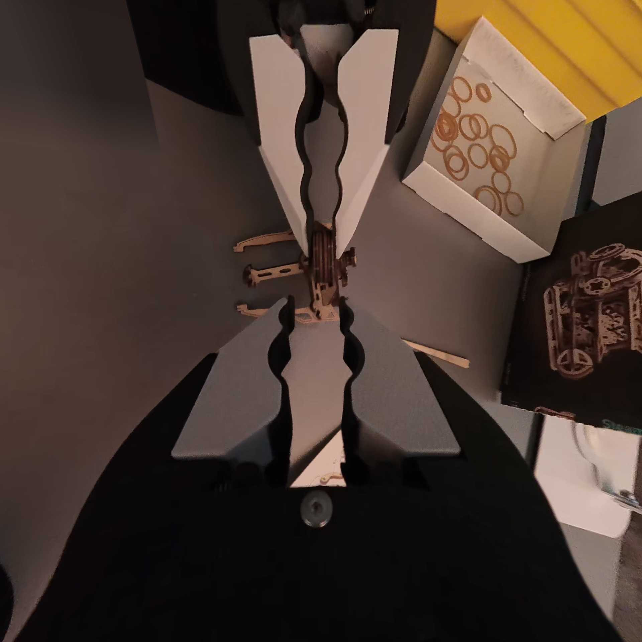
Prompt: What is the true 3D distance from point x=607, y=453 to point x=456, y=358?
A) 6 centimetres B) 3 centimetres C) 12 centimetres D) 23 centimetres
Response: D)

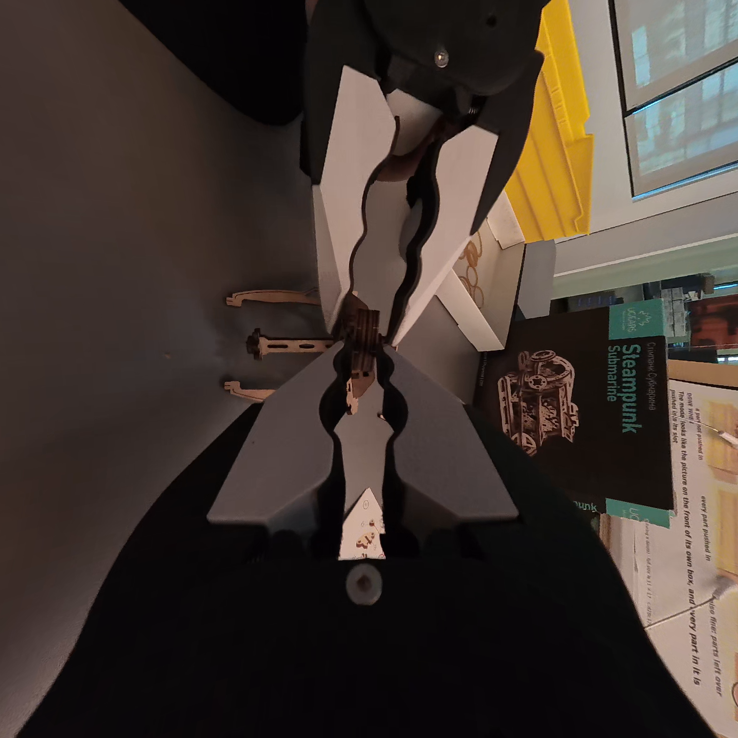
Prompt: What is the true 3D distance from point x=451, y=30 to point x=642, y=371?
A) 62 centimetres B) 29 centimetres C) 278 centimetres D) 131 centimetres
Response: B)

